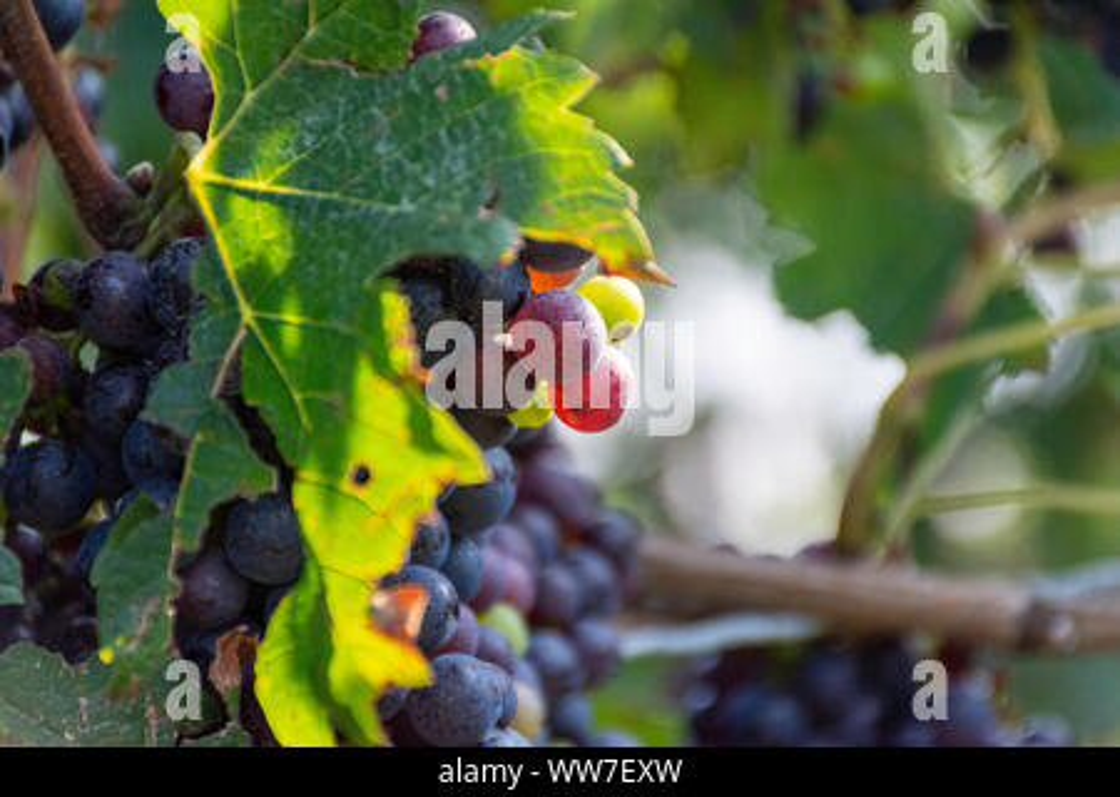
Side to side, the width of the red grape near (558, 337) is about 13 millimetres.
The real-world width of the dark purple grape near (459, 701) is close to 15 millimetres.
